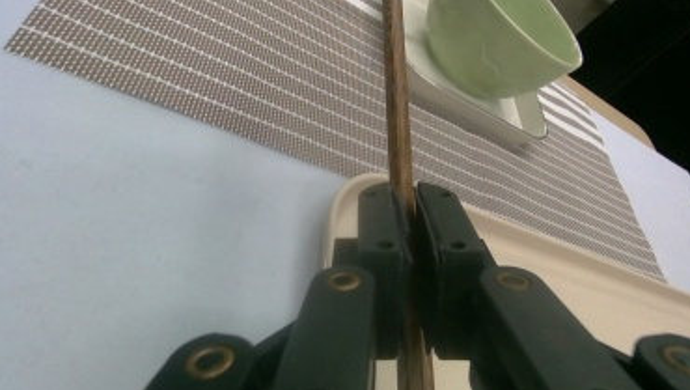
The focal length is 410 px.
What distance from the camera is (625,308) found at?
0.892 feet

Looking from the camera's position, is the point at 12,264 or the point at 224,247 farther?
the point at 224,247

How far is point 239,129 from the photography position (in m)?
0.178

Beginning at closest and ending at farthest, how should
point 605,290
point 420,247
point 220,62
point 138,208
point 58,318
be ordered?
point 420,247, point 58,318, point 138,208, point 220,62, point 605,290

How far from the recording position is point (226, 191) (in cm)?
15.9

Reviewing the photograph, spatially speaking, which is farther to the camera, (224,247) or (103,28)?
(103,28)

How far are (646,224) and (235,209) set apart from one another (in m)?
0.397

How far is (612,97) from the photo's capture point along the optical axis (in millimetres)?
1315

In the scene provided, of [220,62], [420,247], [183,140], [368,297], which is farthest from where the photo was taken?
[220,62]

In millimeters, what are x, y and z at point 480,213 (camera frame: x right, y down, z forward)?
(75, 10, 220)

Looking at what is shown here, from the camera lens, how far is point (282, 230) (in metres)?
0.162

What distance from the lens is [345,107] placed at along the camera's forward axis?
0.732 ft

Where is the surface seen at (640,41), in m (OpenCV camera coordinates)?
(0.901, -0.467, 1.174)

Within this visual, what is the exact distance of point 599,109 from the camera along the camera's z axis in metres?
0.545

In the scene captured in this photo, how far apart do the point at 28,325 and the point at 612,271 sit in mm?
320

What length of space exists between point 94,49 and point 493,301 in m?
0.172

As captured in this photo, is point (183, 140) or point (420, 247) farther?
point (183, 140)

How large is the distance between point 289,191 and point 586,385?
5.55 inches

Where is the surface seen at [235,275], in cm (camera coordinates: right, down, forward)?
(-3.8, 2.8, 14.4)

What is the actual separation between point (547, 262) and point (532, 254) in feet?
0.046

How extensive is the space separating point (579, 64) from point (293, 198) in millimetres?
221

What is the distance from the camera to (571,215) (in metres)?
0.303

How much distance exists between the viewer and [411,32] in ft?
1.001
